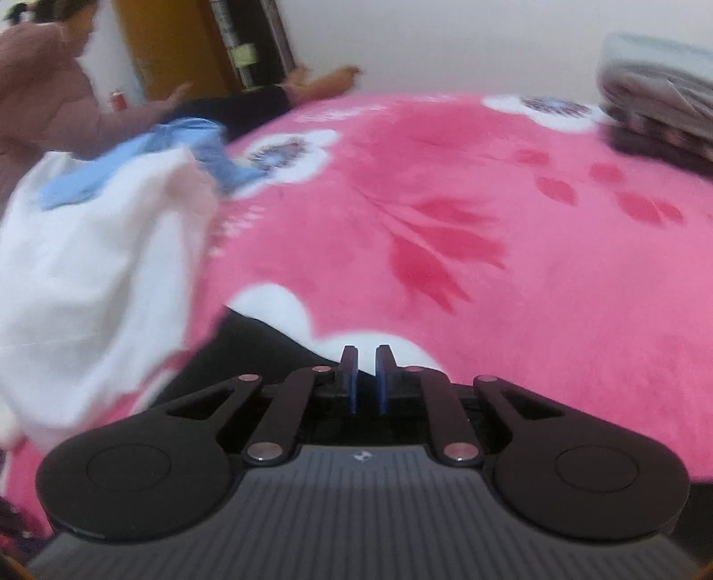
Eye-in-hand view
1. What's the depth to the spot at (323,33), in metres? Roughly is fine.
I'd say 1.45m.
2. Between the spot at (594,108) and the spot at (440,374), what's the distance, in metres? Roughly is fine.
Somewhere around 0.50m.
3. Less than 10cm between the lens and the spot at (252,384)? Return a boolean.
true
